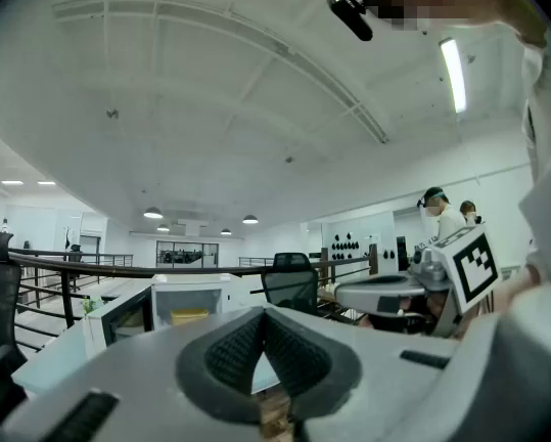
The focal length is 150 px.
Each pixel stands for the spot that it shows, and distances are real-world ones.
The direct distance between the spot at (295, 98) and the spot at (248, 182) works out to 9.9 ft.
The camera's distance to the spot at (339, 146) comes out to 11.4 ft.
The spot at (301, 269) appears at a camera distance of 4.2 ft.
